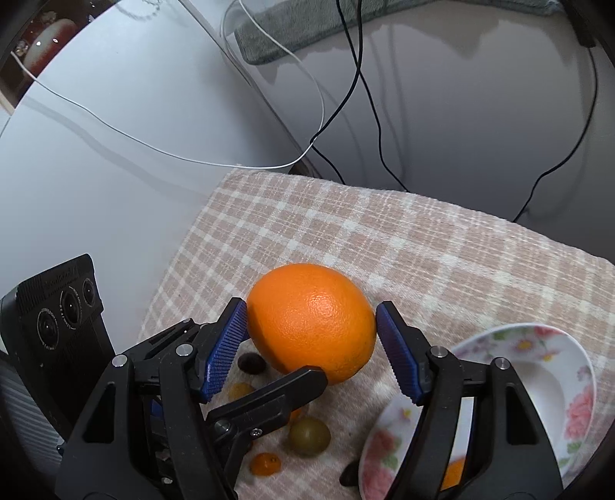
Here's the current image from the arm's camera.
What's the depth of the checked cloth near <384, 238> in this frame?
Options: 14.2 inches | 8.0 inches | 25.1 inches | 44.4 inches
8.0 inches
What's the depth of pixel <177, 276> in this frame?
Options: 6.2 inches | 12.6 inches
12.6 inches
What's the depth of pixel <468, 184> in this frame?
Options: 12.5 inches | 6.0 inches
12.5 inches
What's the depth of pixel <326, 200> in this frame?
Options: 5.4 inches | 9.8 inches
9.8 inches
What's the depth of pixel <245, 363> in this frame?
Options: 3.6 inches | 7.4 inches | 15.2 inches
7.4 inches
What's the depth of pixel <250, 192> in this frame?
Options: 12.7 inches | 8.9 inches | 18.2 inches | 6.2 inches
12.7 inches
